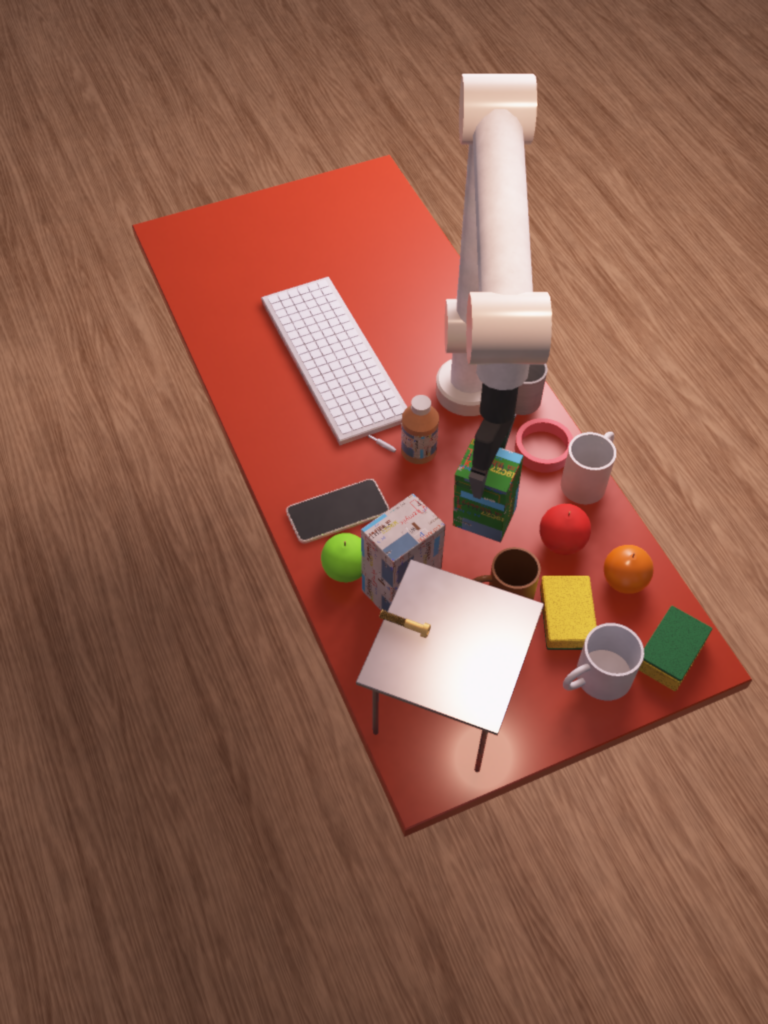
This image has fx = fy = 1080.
1. Find the depth of the mug at (611, 657). Round it.
153 cm.
2. Can you tell if the spot at (476, 458) is closer to the camera than the spot at (583, 30)? Return a boolean.
True
3. How far into the scene is the box at (493, 499), counting from the camera? Round it.
145 cm.
4. From where this photo was taken, how far away is the phone at (337, 511)? Round it.
166 cm.
5. Depth of the bolt at (406, 623) from the viewer? Round it.
134 cm.
6. Say the depth of the spot at (649, 655). Round it.
149 cm.
7. Determine whether the spot at (633, 557) is located at a distance greater than 81 cm from the camera. Return a boolean.
True
